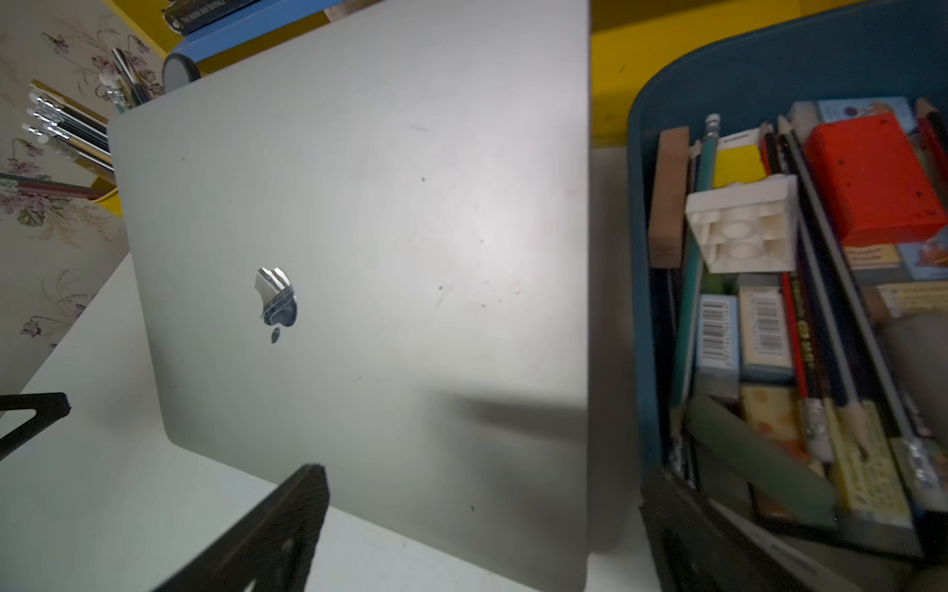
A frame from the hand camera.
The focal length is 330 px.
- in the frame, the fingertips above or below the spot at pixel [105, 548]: above
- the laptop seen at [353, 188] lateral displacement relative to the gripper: 2.0 inches left
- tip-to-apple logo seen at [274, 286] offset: 4.0 inches left, 0.7 inches up and 3.4 inches forward
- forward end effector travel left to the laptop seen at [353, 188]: 3.0 inches
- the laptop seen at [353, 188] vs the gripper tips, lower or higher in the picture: higher
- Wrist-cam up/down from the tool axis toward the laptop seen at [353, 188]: up
